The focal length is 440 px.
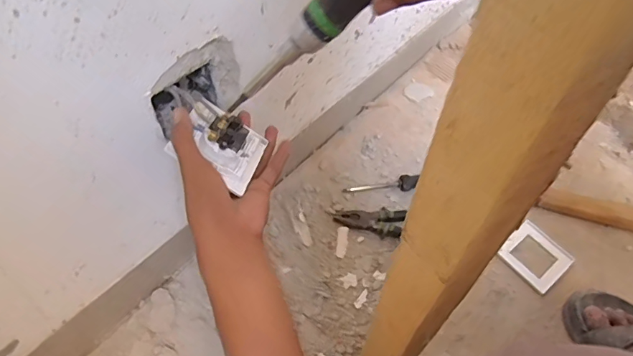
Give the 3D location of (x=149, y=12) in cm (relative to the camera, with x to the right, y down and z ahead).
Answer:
(-12.9, -12.8, 34.4)

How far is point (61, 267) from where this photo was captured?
0.435 m

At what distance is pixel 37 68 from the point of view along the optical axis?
0.986 ft

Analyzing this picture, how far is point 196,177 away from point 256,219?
63mm

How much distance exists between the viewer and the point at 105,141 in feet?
1.267

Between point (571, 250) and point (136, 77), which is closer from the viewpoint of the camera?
point (136, 77)

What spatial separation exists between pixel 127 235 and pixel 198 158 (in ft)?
0.554

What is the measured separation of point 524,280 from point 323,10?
509 millimetres

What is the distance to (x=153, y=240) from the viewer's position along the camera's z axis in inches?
20.84

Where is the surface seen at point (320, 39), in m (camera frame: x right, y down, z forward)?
(0.003, -0.103, 0.332)

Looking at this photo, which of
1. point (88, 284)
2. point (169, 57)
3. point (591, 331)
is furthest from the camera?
point (591, 331)

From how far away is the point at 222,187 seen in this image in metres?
0.393

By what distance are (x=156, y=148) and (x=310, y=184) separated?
0.307 meters

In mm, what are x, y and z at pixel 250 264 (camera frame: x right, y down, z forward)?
(-54, 70, 362)

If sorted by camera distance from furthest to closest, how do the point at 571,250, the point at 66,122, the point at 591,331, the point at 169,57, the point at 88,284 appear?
the point at 571,250 > the point at 591,331 > the point at 88,284 > the point at 169,57 > the point at 66,122

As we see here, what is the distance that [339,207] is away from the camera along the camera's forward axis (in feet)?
2.269

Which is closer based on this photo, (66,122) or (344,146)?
(66,122)

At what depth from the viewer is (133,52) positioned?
35.6cm

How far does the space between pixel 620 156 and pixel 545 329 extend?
37.5cm

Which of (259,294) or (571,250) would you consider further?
(571,250)

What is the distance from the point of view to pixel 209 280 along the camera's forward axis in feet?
1.171

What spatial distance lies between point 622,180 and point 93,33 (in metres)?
0.808

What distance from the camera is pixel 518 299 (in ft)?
2.048
